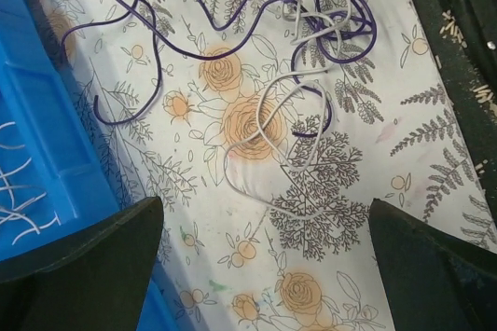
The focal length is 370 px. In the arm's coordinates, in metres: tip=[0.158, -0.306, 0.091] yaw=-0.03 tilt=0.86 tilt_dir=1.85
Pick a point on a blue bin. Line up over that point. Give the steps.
Blue bin: at (22, 92)
Where the gripper would land: (307, 185)
Offset right in the image ≈ -0.161 m
Offset up in the image ≈ 0.053 m
Image right, in the arm's axes = (cos(yaw), sin(yaw)) = (cos(-0.03), sin(-0.03)) = (1.000, -0.030)
Image up, in the arm's axes = (-sin(yaw), cos(yaw)) = (0.030, 1.000)
Move = offset right × image right + offset up × image up = -0.161 × (1.000, -0.030) + 0.053 × (0.030, 1.000) = (-0.159, 0.058) m
New position = tip + move = (0.158, -0.306) + (-0.159, 0.058) = (-0.001, -0.248) m
Length of the move = √((-0.159)² + 0.058²) = 0.169 m
Lined up already (within 0.02 m)? 0.169 ≥ 0.02, so no
